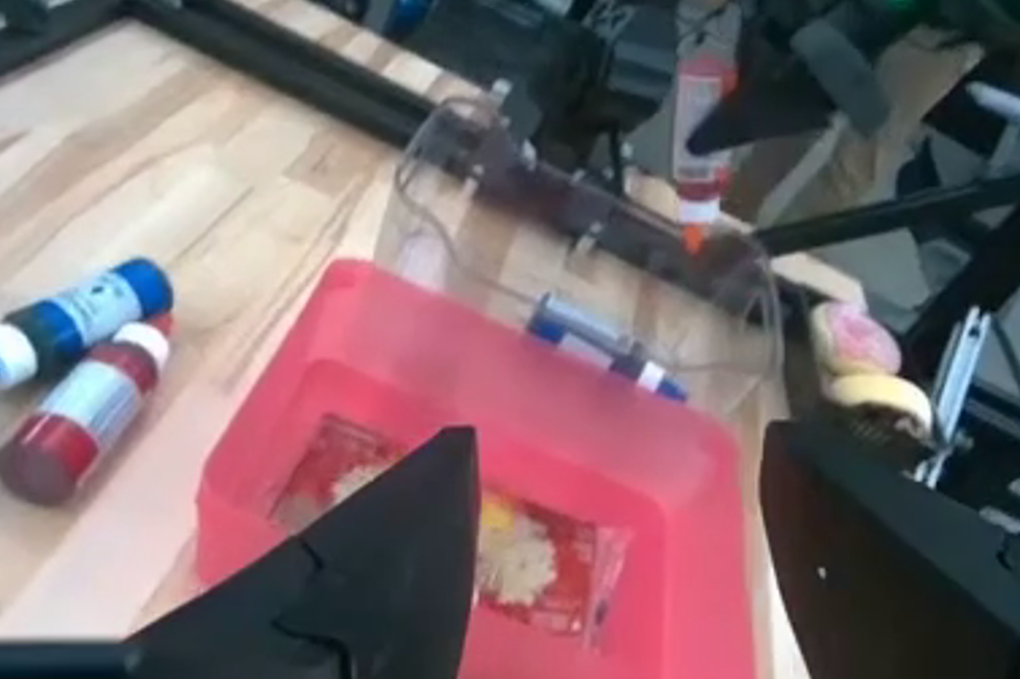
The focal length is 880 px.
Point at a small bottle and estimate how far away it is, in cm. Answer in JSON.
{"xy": [74, 428], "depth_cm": 37.4}
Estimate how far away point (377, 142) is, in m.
0.74
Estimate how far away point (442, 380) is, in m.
0.52
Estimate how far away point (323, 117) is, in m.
0.73
